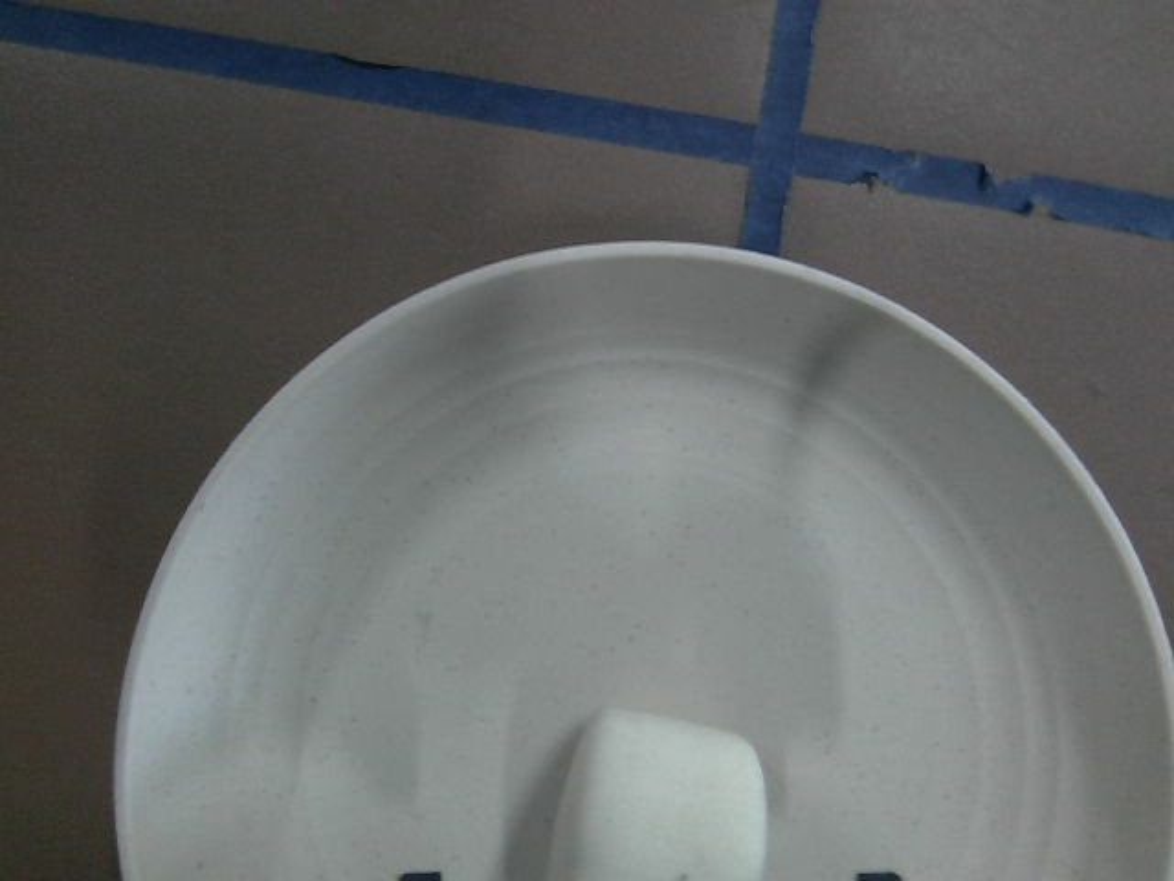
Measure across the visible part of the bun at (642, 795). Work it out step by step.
True span ≈ 3.8 cm
Edges: (562, 795), (765, 795)
Span in the image = 765 − 562 = 203 px
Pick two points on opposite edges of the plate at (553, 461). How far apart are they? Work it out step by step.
True span ≈ 18.3 cm
Edges: (162, 561), (1138, 561)
Span in the image = 1138 − 162 = 976 px
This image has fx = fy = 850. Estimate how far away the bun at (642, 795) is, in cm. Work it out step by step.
Depth = focal length × true span ÷ span in the image = 850 × 3.8 ÷ 203 = 15.9 cm
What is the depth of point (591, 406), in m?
0.18
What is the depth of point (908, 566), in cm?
18.0
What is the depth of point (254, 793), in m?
0.17
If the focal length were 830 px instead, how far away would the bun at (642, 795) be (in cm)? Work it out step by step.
Depth = focal length × true span ÷ span in the image = 830 × 3.8 ÷ 203 = 15.5 cm
